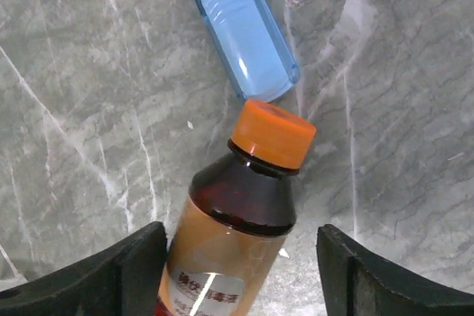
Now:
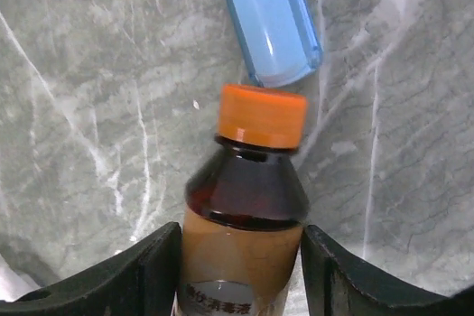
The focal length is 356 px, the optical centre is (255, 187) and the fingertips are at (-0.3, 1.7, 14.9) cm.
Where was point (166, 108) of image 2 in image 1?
[164, 131]
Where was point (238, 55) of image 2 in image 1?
[223, 77]
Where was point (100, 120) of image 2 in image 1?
[107, 148]
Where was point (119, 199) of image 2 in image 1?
[130, 218]
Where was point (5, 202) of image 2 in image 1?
[28, 231]
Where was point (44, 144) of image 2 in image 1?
[58, 175]
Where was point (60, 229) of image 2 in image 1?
[78, 251]
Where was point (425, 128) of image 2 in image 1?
[395, 123]
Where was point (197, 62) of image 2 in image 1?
[187, 88]
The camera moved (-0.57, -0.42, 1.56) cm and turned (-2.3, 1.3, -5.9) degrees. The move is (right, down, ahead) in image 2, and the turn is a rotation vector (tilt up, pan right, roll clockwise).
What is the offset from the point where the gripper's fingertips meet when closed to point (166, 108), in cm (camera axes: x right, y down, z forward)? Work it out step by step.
Same point in image 1: (164, 131)
Lens distortion: small
Without the rotation = (164, 131) rotated by (2.3, -1.3, 5.9) degrees = (162, 106)
Shift in x = 162 - 166 = -4 px, too small to triangulate
Depth ≈ 15.0 cm
Right of the camera = (x - centre x) · depth / focal length = (166 - 255) · 15.0 / 356 = -3.8 cm
Down from the camera = (y - centre y) · depth / focal length = (108 - 187) · 15.0 / 356 = -3.3 cm
Offset = (right, down, depth) - fingertips = (-3.8, -3.3, 15.0) - (-0.3, 1.7, 14.9) = (-3.5, -5.0, 0.1) cm
Would closing now pinch that exact spot? no
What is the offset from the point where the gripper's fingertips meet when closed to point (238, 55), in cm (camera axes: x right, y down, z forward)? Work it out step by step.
Same point in image 1: (223, 77)
Lens distortion: small
Without the rotation = (223, 77) rotated by (2.3, -1.3, 5.9) degrees = (227, 58)
Shift in x = 227 - 238 = -11 px
Pixels from centre = 227 - 255 = -28 px
Depth = (focal length · move right - pixels from centre · move ahead) / shift = (356 · (-0.57) - (-28) · 1.56) / (-11) = (-202.92 - (-43.68)) / (-11) = -159.24 / (-11) = 14.5 cm
Right of the camera = (x - centre x) · depth / focal length = (238 - 255) · 14.5 / 356 = -0.7 cm
Down from the camera = (y - centre y) · depth / focal length = (55 - 187) · 14.5 / 356 = -5.4 cm
Offset = (right, down, depth) - fingertips = (-0.7, -5.4, 14.5) - (-0.3, 1.7, 14.9) = (-0.4, -7.1, -0.4) cm
Would closing now pinch that exact spot? no
